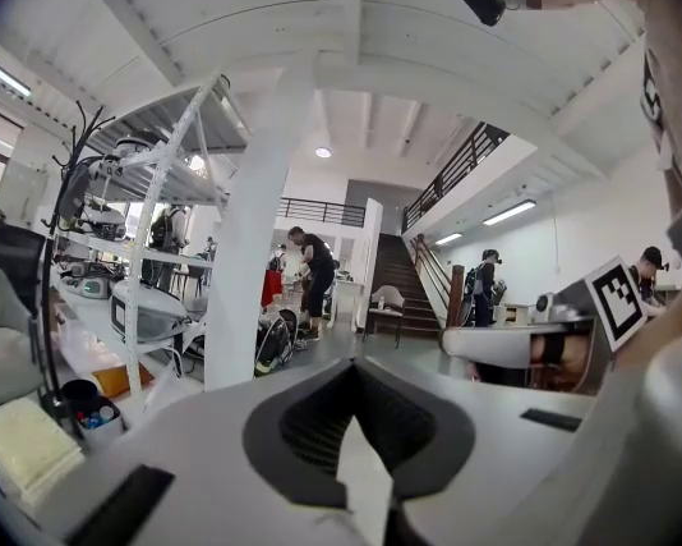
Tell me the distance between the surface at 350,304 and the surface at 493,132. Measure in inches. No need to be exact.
149 inches
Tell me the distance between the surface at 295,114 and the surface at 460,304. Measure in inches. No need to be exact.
126 inches
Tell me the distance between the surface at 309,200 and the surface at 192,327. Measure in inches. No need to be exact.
239 inches
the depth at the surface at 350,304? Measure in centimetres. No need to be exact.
363 centimetres
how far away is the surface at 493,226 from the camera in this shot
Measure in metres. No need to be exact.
3.28 metres
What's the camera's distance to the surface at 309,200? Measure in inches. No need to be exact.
247 inches
